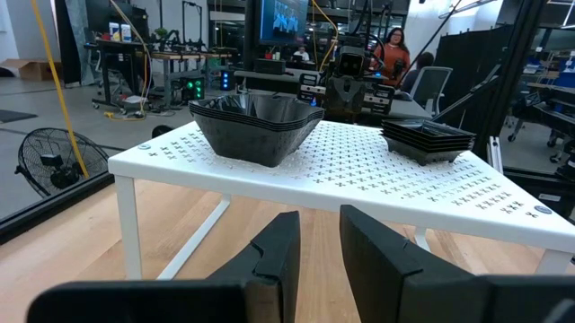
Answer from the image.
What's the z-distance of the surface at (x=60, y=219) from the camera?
The surface at (x=60, y=219) sits about 390 millimetres away.
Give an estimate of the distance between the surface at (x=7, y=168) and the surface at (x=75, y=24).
Somewhere around 2195 millimetres.
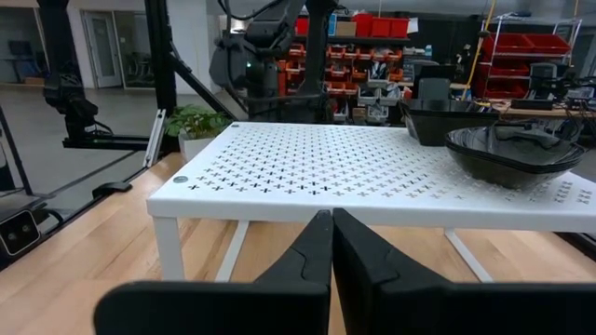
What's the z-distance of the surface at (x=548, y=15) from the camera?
The surface at (x=548, y=15) sits about 3089 millimetres away.
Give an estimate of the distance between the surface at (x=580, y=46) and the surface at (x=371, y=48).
Somewhere around 2664 millimetres.
